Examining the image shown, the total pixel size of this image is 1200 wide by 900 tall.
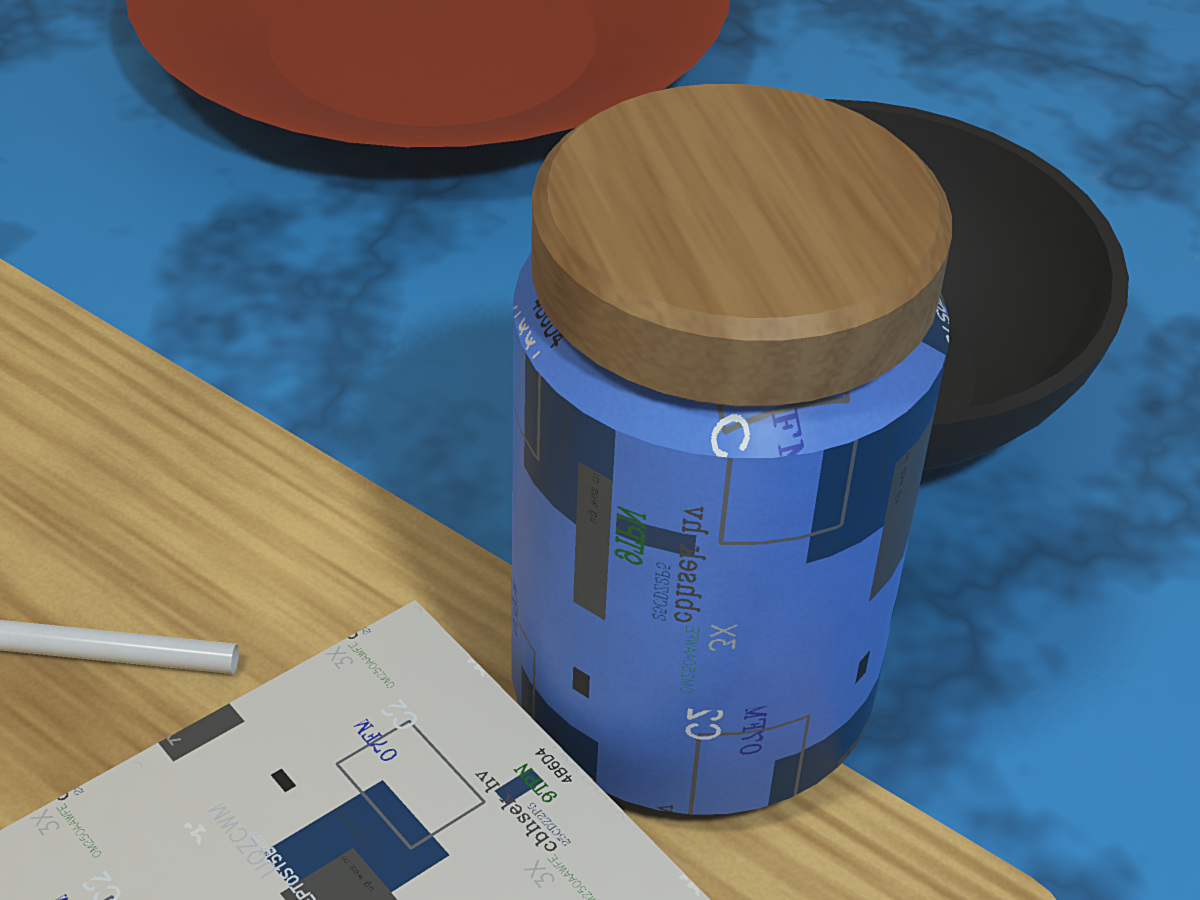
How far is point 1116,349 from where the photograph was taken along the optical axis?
405 mm

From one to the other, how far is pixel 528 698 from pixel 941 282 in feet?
0.329

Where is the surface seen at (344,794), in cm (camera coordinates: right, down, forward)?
(-3.9, 5.2, 29.6)

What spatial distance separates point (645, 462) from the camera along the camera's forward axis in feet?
0.851

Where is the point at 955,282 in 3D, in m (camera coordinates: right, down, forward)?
(0.074, -0.035, 0.406)

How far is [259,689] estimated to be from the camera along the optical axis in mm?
310

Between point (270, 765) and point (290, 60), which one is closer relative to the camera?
point (270, 765)

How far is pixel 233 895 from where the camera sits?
0.282 m

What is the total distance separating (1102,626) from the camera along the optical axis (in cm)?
34.9

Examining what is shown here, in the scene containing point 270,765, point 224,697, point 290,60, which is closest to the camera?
point 270,765

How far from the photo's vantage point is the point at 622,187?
0.264 meters

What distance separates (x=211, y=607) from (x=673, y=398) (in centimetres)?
12.3

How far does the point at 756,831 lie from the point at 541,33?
234 millimetres

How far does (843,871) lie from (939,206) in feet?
0.360

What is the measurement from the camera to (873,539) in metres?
0.278

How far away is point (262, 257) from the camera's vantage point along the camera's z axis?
0.417m

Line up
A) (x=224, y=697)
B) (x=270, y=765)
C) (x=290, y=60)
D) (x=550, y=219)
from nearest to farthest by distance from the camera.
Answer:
(x=550, y=219) → (x=270, y=765) → (x=224, y=697) → (x=290, y=60)

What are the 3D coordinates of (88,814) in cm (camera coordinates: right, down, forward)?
(-7.6, 5.4, 29.1)

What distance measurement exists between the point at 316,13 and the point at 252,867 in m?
0.258

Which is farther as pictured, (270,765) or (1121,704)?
(1121,704)

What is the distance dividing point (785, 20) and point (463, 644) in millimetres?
220

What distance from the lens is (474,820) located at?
11.54 inches
